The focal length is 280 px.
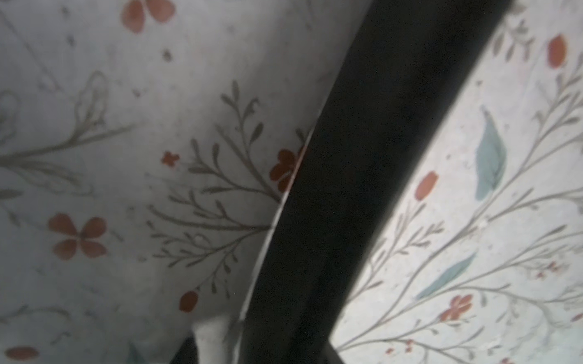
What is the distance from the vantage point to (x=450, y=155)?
3.72 inches

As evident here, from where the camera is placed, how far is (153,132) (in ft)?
0.201

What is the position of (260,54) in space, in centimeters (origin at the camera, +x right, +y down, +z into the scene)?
(-0.7, -2.7, 6.4)

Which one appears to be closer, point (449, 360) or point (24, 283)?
point (24, 283)

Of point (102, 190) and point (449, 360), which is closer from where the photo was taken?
point (102, 190)

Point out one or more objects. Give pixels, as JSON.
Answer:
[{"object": "loose belt", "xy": [371, 161]}]

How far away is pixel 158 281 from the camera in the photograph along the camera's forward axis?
75mm

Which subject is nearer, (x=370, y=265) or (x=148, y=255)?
(x=148, y=255)

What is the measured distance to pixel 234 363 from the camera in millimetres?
99

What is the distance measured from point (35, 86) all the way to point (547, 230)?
177mm

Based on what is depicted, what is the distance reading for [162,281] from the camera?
0.249ft

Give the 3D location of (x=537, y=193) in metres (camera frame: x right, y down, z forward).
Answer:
(0.089, 0.004, 0.115)

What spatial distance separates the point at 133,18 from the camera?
0.053m

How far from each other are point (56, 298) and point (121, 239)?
2.5cm

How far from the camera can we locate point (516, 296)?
14.1 centimetres

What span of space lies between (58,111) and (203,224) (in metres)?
0.041

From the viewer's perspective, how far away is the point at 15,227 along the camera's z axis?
57mm

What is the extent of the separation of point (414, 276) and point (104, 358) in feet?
0.368
